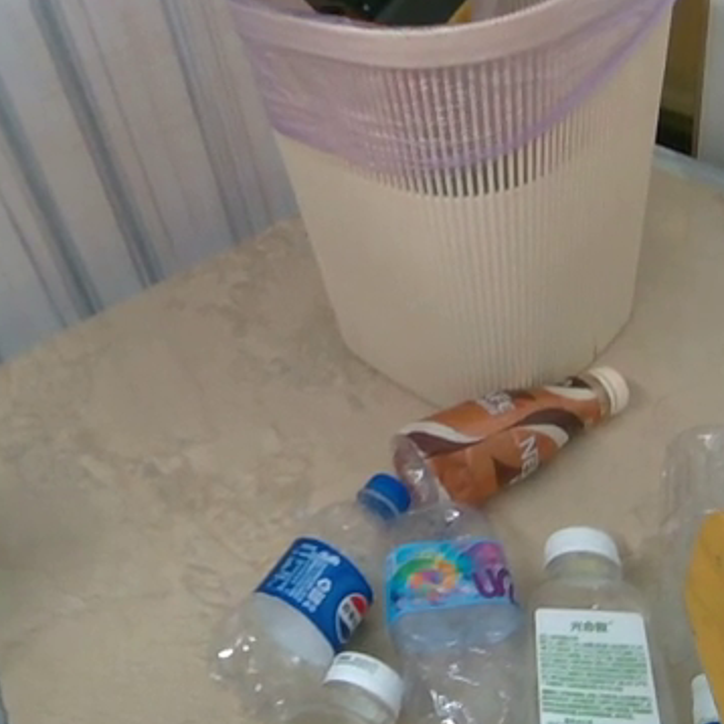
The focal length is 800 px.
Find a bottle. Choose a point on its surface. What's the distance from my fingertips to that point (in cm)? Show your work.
Where the fingertips would meet: at (310, 547), depth ≈ 9.4 cm
Bottle: at (276, 648), depth ≈ 41.7 cm
Forward = object depth - fingertip depth = 41.7 - 9.4 = 32.3 cm
Right of the fingertips ≈ -1.6 cm
Down from the fingertips ≈ 17.0 cm
Total distance = √(forward² + right² + down²) = √(32.3² + (-1.6)² + 17.0²) = 36.5 cm
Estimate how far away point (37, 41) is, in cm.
71.6
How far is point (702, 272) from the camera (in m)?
0.650
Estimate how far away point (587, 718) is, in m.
0.363
